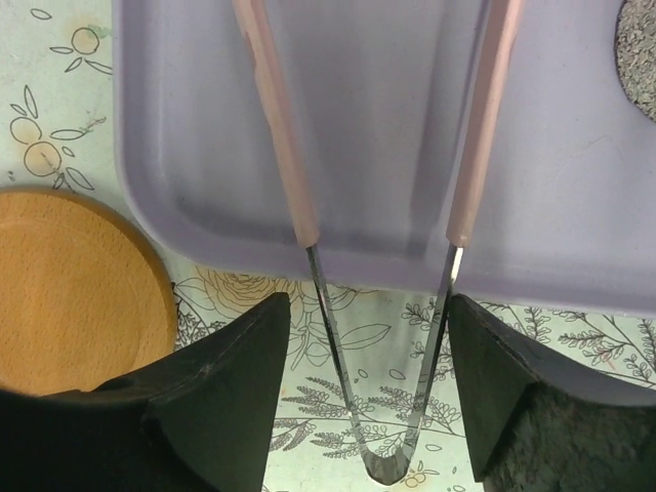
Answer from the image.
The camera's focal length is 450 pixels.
Query: Give the distance from the end effector fingertips to the tray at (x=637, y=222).
Result: 0.099 meters
